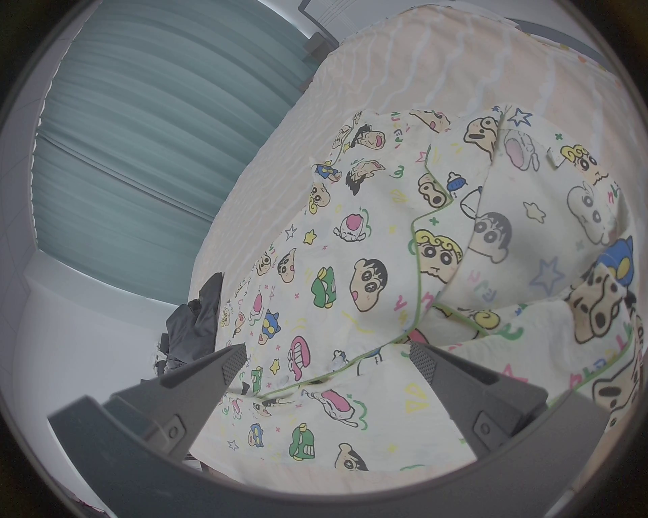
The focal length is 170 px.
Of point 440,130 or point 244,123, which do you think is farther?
point 244,123

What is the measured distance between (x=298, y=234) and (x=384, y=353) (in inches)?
8.14

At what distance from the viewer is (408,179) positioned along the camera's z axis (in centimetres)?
16.5

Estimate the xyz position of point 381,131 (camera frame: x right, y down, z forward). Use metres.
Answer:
(0.074, -0.165, 0.189)

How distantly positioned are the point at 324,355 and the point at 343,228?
148 millimetres

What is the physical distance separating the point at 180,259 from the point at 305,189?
6.769 feet

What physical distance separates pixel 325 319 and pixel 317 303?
2.3 centimetres

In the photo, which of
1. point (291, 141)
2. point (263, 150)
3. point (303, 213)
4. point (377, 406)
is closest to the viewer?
point (377, 406)

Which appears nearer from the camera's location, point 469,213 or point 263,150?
point 469,213

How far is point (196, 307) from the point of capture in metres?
0.571

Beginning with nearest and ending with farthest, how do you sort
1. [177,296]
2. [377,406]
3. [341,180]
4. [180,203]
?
1. [377,406]
2. [341,180]
3. [180,203]
4. [177,296]

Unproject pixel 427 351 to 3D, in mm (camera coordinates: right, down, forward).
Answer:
(48, 43, 69)

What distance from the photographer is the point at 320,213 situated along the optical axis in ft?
0.832

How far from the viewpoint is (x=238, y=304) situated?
0.354 m

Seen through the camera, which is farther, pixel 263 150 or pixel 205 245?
pixel 205 245

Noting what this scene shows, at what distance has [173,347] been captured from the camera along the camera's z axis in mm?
433

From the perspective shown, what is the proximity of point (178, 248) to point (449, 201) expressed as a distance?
2.182 meters

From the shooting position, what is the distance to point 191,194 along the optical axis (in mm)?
1275

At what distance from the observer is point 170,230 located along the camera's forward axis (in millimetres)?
1382

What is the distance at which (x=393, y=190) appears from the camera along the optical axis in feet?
0.552

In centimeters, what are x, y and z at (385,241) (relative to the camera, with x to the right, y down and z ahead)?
(5.6, -1.6, 15.4)

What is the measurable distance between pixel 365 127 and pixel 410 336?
10.64 inches

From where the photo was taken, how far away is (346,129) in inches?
10.62
